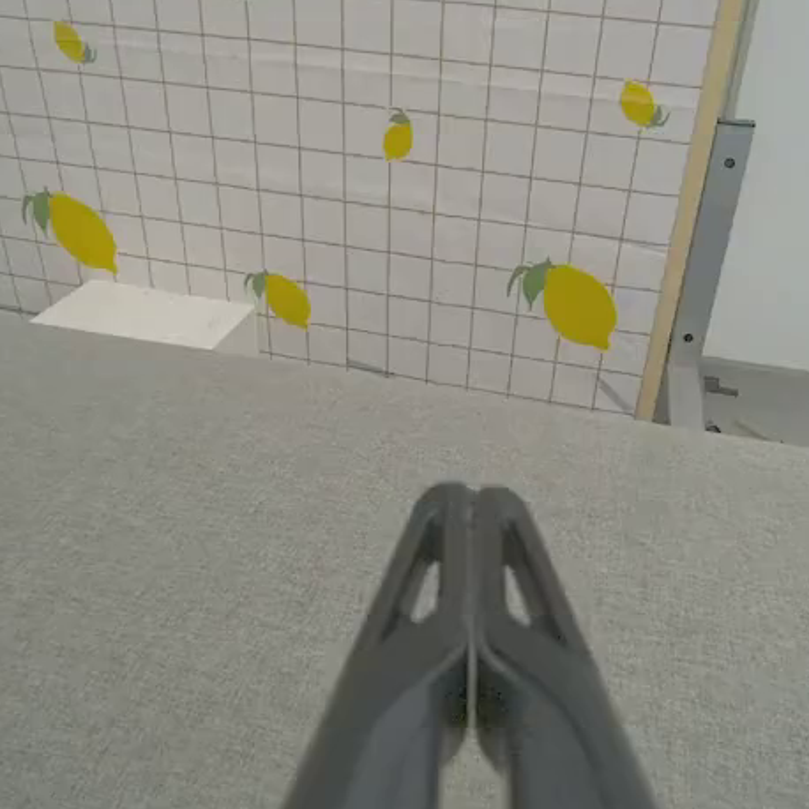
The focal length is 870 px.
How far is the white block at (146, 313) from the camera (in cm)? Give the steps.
Physical size ≈ 23.2 cm
Opposite edges: (60, 300), (256, 331)
Size in the image = √((256 - 60)² + (331 - 300)²) = 198 px
Depth = focal length × physical size / size in the image = 870 × 23.2 / 198 = 101.9 cm
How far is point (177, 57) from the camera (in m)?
0.871
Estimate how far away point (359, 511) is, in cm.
36.0
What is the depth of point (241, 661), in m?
0.285
